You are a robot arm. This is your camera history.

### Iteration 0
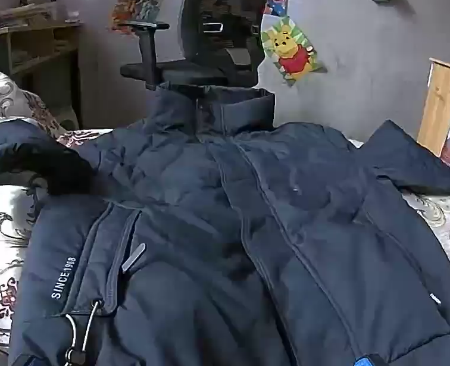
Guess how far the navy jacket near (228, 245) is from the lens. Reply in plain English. The picture puts the navy jacket near (228, 245) at a depth of 35.7 cm.

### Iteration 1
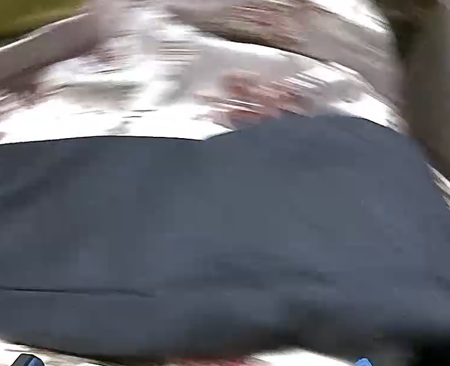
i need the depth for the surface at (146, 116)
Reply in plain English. As far as I can tell, the surface at (146, 116) is 28.3 cm from the camera.
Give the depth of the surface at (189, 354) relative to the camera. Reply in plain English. The z-distance from the camera to the surface at (189, 354) is 13.9 cm.
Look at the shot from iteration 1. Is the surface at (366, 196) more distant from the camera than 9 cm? Yes.
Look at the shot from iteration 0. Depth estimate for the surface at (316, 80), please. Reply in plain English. The estimated depth of the surface at (316, 80) from the camera is 219.9 cm.
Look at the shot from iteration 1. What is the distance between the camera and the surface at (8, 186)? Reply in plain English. The depth of the surface at (8, 186) is 18.7 cm.
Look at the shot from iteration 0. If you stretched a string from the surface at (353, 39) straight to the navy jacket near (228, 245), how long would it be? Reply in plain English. The navy jacket near (228, 245) lies at a distance from the surface at (353, 39) of about 216.4 cm.
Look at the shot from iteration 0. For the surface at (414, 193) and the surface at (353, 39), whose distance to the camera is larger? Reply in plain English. When the surface at (414, 193) and the surface at (353, 39) are compared by camera distance, the farther is the surface at (353, 39).
